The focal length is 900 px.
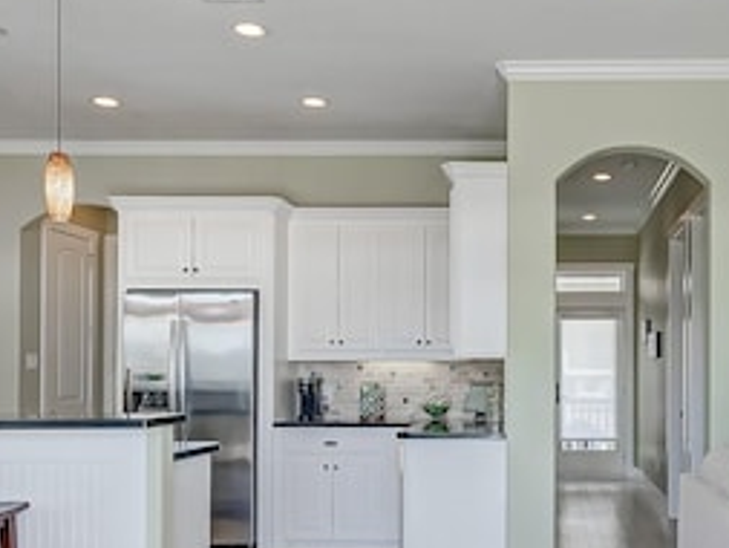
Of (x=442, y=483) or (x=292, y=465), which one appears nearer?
(x=442, y=483)

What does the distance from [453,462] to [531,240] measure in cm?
129

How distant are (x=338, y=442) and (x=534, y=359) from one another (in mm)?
1953

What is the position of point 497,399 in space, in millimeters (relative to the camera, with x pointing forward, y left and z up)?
(6530, -992, -928)

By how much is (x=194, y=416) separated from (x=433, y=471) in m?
2.05

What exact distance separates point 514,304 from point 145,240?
2891 millimetres

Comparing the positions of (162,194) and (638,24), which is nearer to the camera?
(638,24)

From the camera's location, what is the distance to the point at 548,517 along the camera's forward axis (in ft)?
15.4

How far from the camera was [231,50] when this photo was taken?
16.0 ft

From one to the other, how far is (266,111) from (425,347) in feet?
6.17

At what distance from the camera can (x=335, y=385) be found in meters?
6.78

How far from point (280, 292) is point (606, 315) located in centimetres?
499

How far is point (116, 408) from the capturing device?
6702 millimetres

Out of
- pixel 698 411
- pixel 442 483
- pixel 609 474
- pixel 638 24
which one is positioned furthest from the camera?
pixel 609 474

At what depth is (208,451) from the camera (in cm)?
423

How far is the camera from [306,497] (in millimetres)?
6218

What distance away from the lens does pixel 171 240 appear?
6561mm

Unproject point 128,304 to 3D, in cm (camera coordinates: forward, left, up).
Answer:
(652, 153, -23)

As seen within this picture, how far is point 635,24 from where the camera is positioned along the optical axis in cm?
413

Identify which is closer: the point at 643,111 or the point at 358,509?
the point at 643,111

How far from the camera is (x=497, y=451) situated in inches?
192

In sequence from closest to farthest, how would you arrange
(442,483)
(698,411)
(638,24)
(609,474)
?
(638,24) < (442,483) < (698,411) < (609,474)

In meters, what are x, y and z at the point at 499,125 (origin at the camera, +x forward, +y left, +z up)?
(6.10, -0.94, 0.99)
